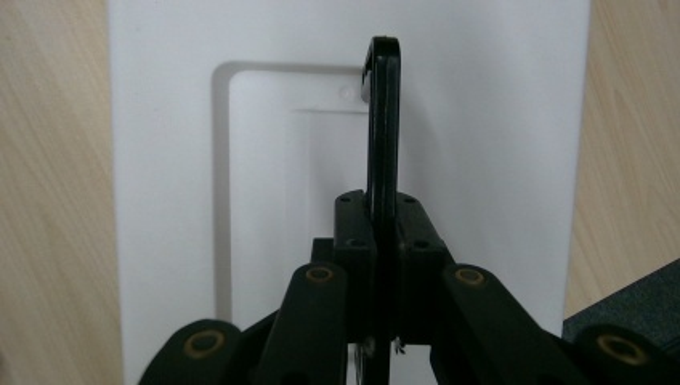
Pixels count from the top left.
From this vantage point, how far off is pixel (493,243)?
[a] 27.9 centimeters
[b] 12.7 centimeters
[b] 12.7 centimeters
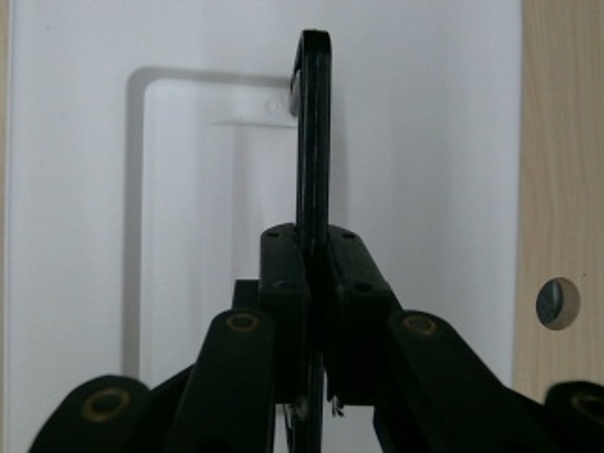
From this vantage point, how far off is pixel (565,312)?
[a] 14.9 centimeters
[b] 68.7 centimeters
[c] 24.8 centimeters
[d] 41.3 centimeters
[d] 41.3 centimeters
